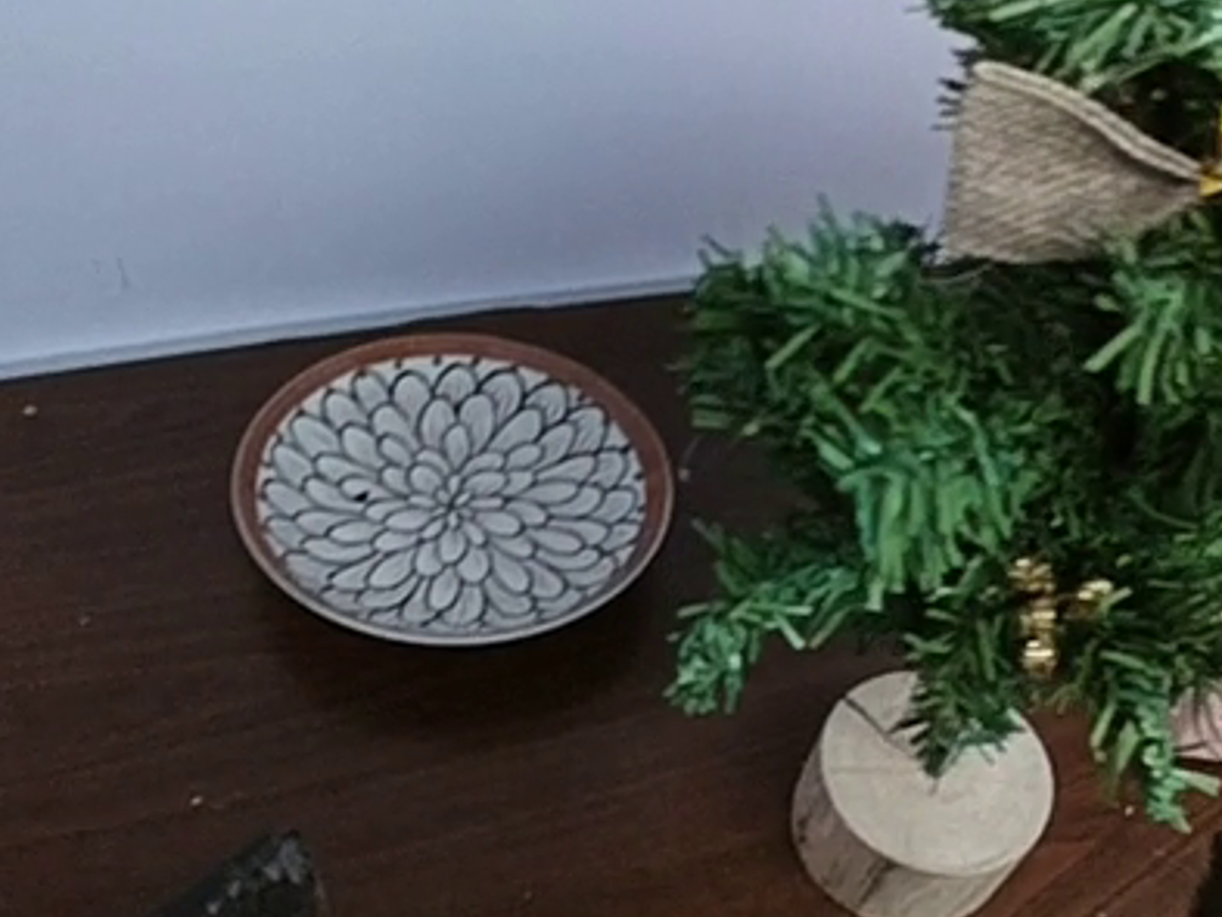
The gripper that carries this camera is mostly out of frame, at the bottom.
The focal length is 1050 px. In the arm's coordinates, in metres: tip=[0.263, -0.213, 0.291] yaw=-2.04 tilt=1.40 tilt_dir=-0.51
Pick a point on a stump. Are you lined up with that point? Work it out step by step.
Stump: pixel (903, 847)
Spot straight below the gripper: below the image
Error right in the image ≈ 0.098 m
Error up in the image ≈ 0.141 m
Image right, in the arm's axes = (cos(yaw), sin(yaw)) = (cos(-2.04), sin(-2.04)) = (-0.452, -0.892)
Image up, in the arm's axes = (-sin(yaw), cos(yaw)) = (0.892, -0.452)
Move = error right × image right + error up × image up = 0.098 × (-0.452, -0.892) + 0.141 × (0.892, -0.452) = (0.081, -0.151) m
Target = tip + move = (0.263, -0.213) + (0.081, -0.151) = (0.344, -0.364) m
Distance to move = √(0.081² + (-0.151)²) = 0.171 m
Lined up (within 0.02 m)? 0.171 ≥ 0.02, so no
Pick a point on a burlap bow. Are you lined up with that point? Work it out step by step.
Burlap bow: pixel (1055, 175)
Spot straight below the gripper: below the image
Error right in the image ≈ 0.054 m
Error up in the image ≈ 0.138 m
Image right, in the arm's axes = (cos(yaw), sin(yaw)) = (cos(-2.04), sin(-2.04)) = (-0.452, -0.892)
Image up, in the arm's axes = (-sin(yaw), cos(yaw)) = (0.892, -0.452)
Move = error right × image right + error up × image up = 0.054 × (-0.452, -0.892) + 0.138 × (0.892, -0.452) = (0.099, -0.111) m
Target = tip + move = (0.263, -0.213) + (0.099, -0.111) = (0.362, -0.324) m
Distance to move = √(0.099² + (-0.111)²) = 0.149 m
Lined up (within 0.02 m)? 0.149 ≥ 0.02, so no
